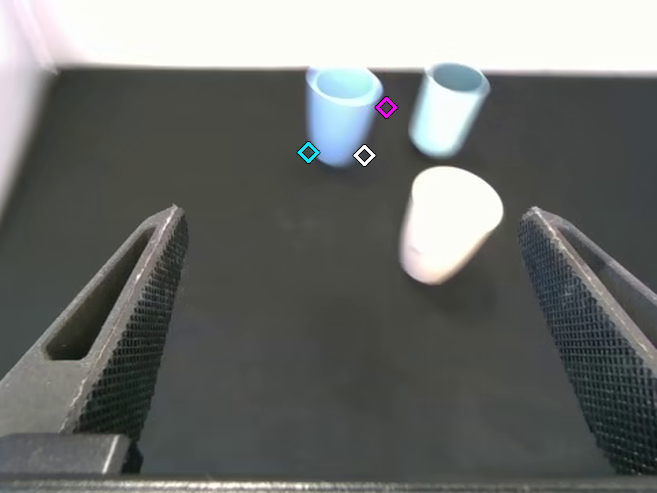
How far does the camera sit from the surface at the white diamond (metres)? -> 0.569
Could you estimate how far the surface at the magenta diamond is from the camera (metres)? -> 0.636
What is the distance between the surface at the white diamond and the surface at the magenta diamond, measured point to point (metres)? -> 0.112
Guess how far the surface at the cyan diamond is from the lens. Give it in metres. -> 0.564
